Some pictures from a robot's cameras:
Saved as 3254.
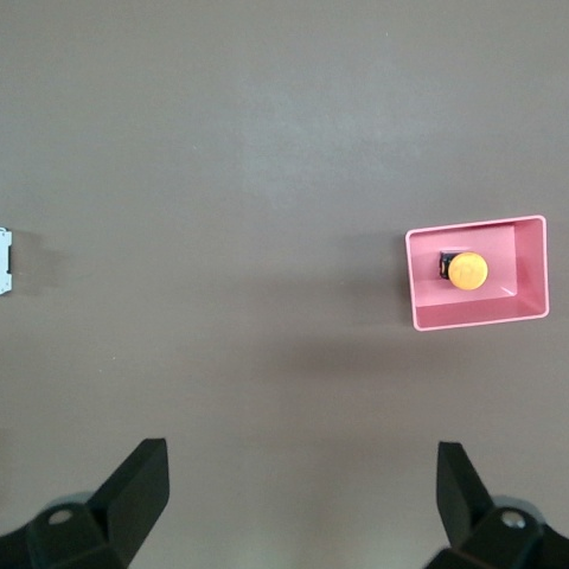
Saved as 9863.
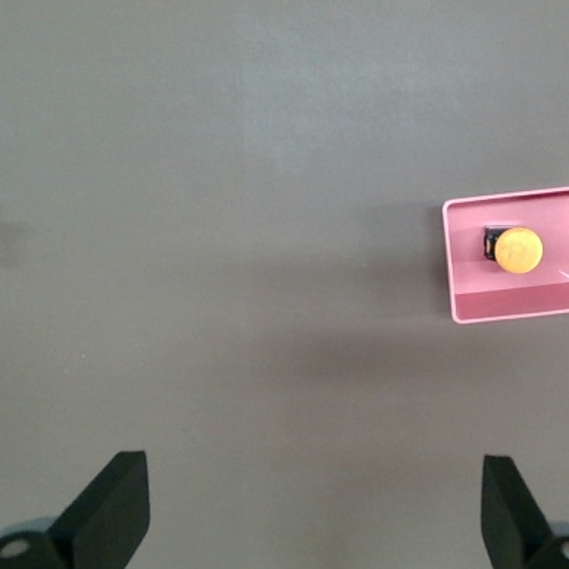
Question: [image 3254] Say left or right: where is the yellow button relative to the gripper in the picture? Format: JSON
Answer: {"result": "right"}

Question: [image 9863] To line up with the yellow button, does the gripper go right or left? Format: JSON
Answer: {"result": "right"}

